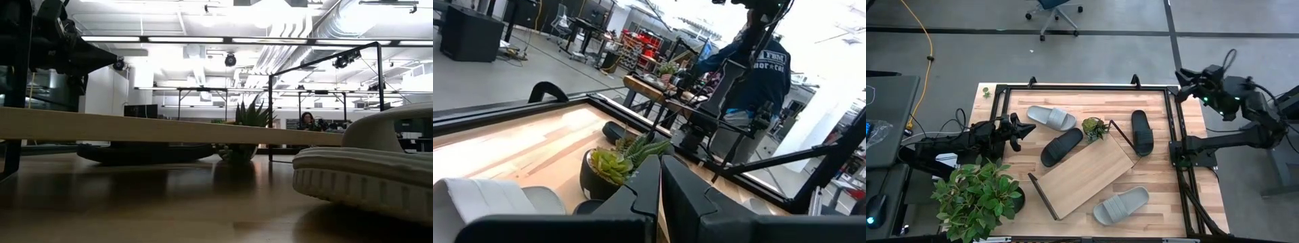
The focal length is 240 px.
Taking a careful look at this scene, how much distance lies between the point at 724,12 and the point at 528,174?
4.934 m

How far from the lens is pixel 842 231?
0.036m

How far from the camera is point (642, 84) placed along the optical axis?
1.831 meters

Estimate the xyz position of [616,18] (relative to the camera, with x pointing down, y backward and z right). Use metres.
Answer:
(-2.138, -5.058, -0.702)

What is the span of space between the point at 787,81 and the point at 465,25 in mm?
3438

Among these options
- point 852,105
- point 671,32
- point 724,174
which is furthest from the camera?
point 671,32

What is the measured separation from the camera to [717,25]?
459.8 centimetres

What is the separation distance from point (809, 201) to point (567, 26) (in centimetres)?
524.6

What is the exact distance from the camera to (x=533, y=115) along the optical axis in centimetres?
54.3

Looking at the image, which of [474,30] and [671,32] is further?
[671,32]

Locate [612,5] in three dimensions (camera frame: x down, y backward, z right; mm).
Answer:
(-2327, -4860, -735)

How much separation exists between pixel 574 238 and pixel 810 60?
203.15 inches

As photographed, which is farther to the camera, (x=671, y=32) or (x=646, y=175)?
(x=671, y=32)

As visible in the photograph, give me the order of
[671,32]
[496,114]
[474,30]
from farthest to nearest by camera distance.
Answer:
[671,32] → [474,30] → [496,114]

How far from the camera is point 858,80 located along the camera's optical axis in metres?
3.824

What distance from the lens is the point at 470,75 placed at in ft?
8.978

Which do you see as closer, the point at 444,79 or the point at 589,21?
the point at 444,79

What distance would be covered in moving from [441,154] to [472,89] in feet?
8.846

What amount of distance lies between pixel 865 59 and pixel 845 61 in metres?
0.225

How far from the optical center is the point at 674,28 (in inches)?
189.45

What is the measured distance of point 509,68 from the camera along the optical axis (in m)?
3.542

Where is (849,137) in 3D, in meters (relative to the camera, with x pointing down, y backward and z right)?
(0.043, -0.648, 0.524)

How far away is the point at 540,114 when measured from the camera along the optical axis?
1.853 ft
